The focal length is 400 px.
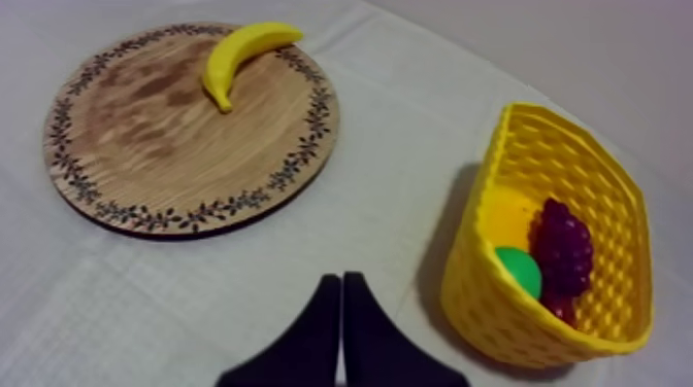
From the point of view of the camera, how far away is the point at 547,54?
0.540m

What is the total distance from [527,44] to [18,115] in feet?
2.244

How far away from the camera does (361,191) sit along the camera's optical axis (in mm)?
365

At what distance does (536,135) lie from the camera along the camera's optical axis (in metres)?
0.361

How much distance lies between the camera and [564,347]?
0.223 m

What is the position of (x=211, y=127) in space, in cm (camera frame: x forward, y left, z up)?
(36.1, 14.0, 6.6)

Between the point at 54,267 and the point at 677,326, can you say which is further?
the point at 677,326

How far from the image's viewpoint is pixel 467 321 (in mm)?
274

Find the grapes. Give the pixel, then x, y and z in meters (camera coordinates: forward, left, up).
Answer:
(562, 242), at (0.331, -0.186, -0.043)

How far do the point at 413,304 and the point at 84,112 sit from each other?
1.193 feet

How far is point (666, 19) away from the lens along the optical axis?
16.29 inches

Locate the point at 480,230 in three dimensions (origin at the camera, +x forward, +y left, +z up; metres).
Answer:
(0.232, -0.073, -0.021)

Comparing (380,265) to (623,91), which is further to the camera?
(623,91)

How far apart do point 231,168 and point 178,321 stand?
0.466 feet

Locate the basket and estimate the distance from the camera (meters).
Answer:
[486,300], 0.241 meters

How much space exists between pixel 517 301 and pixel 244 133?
0.278 m

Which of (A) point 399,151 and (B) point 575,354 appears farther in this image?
(A) point 399,151

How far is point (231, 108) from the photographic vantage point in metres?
0.376

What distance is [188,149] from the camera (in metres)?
0.340
